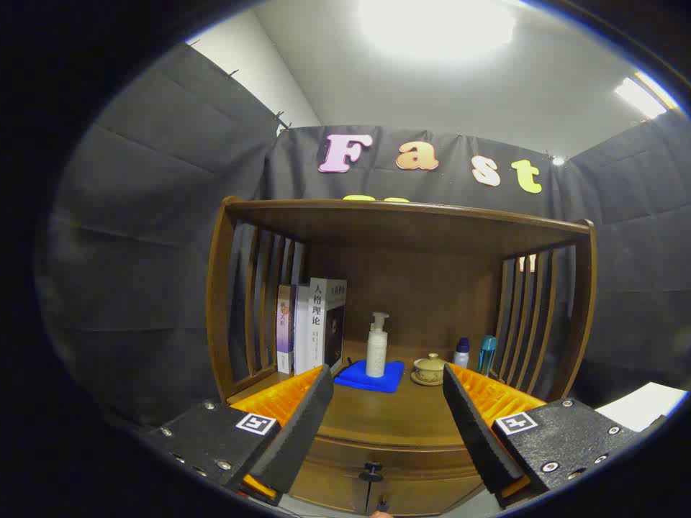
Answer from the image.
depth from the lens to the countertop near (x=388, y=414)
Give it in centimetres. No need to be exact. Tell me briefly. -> The countertop near (x=388, y=414) sits 33 cm from the camera.
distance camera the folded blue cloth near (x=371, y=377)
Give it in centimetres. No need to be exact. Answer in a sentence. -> The camera is separated from the folded blue cloth near (x=371, y=377) by 46 cm.
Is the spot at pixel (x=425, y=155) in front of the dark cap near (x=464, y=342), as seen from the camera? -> no
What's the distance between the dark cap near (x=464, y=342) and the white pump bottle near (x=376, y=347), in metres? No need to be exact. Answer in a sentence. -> Measured in 3D, the distance from the dark cap near (x=464, y=342) to the white pump bottle near (x=376, y=347) is 0.19 m.
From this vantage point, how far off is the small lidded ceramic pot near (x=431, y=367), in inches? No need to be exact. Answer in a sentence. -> The estimated depth of the small lidded ceramic pot near (x=431, y=367) from the camera is 17 in.
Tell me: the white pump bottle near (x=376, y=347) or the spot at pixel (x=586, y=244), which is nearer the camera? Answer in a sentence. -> Measured from the camera, the closer of the white pump bottle near (x=376, y=347) and the spot at pixel (x=586, y=244) is the spot at pixel (x=586, y=244).
